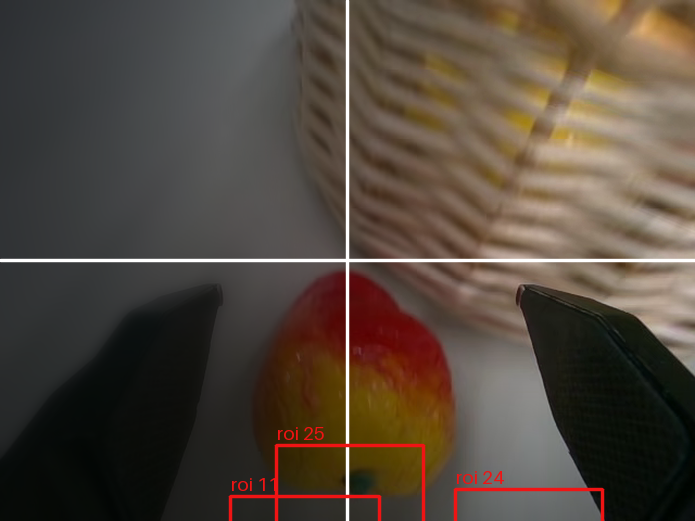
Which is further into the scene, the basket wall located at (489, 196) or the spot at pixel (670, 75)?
The basket wall located at (489, 196)
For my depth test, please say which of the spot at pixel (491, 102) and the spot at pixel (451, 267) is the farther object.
The spot at pixel (451, 267)
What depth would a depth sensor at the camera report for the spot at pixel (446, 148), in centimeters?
Approximately 10.9 centimetres
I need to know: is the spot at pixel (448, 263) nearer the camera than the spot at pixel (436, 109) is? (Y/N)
N
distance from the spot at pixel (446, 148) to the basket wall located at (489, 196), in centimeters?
Approximately 1.6 centimetres
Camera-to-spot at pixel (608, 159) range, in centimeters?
Approximately 8.9 centimetres
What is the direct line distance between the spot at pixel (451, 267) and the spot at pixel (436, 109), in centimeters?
Approximately 4.8 centimetres
